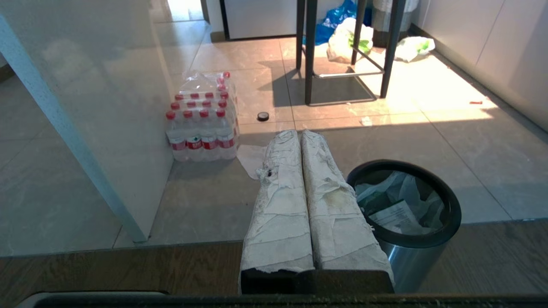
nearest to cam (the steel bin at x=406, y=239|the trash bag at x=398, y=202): the steel bin
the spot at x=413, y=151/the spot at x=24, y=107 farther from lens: the spot at x=24, y=107
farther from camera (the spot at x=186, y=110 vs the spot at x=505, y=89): the spot at x=505, y=89
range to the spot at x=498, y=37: 1.36 m
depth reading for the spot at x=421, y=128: 1.23 m
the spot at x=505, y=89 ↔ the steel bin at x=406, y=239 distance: 1.38 m
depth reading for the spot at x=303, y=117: 1.34 m
